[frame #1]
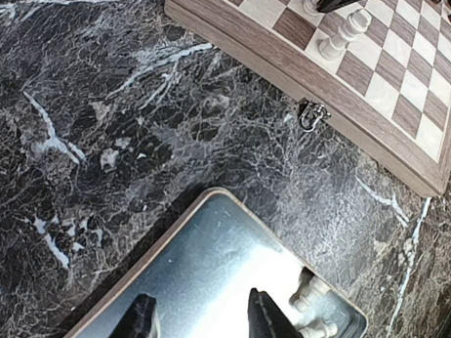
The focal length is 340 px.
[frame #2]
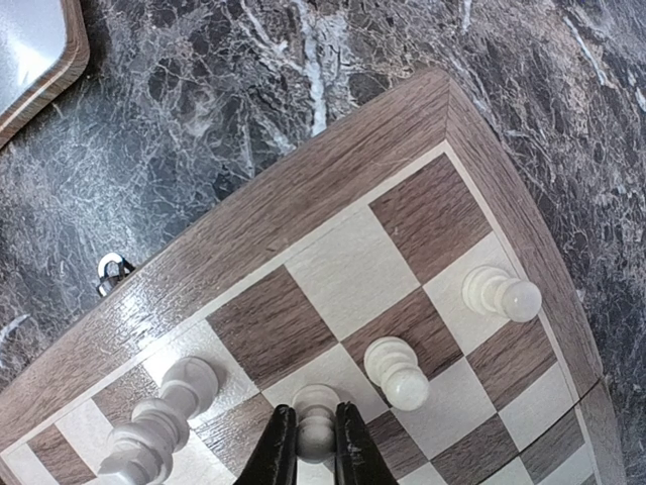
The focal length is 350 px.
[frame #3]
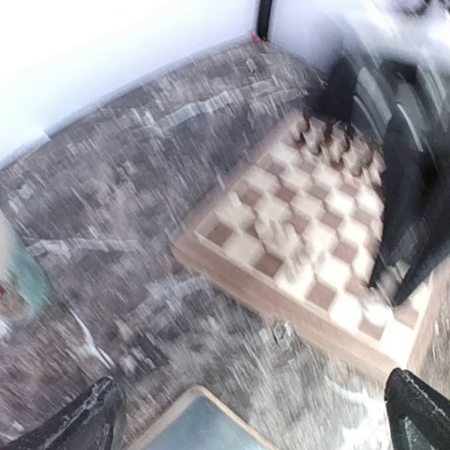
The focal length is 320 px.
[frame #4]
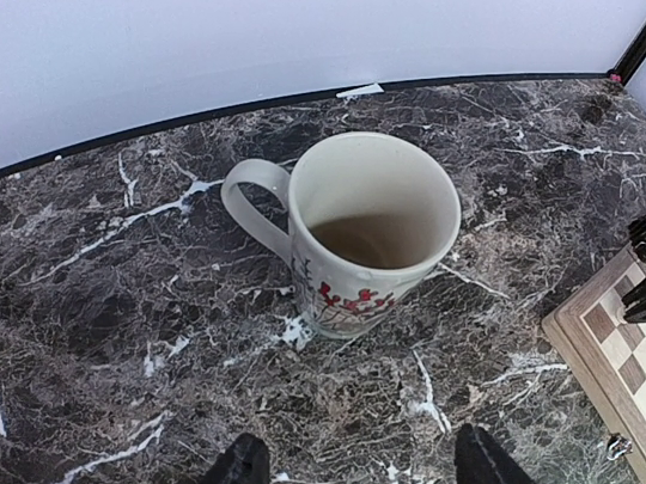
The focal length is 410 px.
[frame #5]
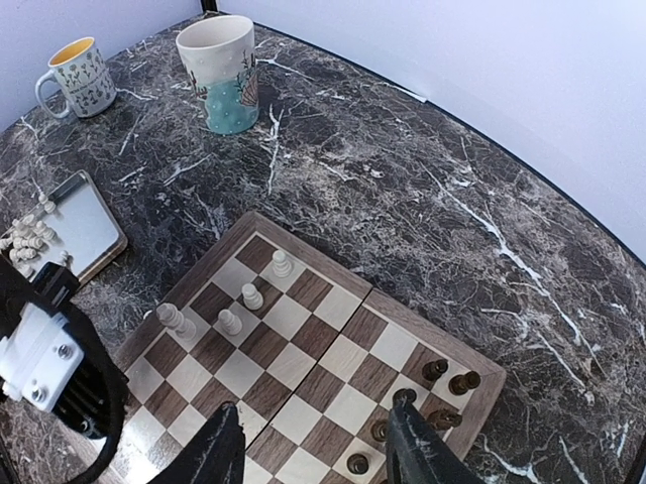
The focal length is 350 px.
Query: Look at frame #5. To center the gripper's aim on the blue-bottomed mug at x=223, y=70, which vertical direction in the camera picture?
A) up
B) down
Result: A) up
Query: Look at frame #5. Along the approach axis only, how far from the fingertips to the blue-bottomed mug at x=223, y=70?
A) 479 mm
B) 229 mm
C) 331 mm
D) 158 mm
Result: C) 331 mm
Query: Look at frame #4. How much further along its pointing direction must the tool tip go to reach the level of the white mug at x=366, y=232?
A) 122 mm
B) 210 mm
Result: B) 210 mm
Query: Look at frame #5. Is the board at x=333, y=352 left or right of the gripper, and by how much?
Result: Right by 15 mm.
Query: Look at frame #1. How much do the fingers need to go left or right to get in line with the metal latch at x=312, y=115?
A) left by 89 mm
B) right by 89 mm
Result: B) right by 89 mm
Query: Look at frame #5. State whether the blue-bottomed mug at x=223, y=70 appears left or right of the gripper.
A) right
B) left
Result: B) left
